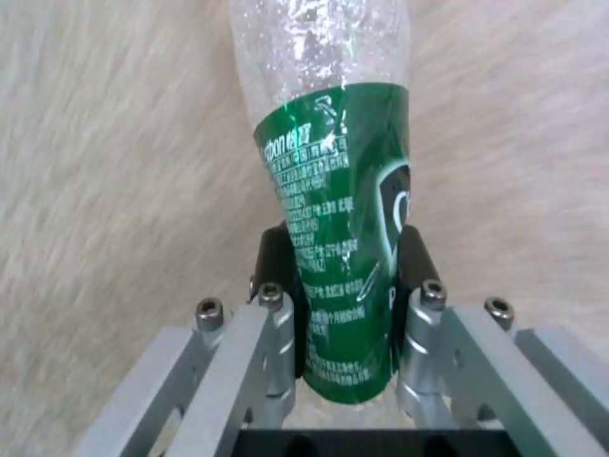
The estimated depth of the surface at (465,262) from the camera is 6.3 inches.
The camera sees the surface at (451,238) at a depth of 6.3 inches.
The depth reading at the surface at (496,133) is 6.0 inches.
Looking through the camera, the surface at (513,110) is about 6.0 inches away.
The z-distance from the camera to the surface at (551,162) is 6.1 inches.
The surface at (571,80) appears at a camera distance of 5.8 inches.
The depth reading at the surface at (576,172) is 6.1 inches.
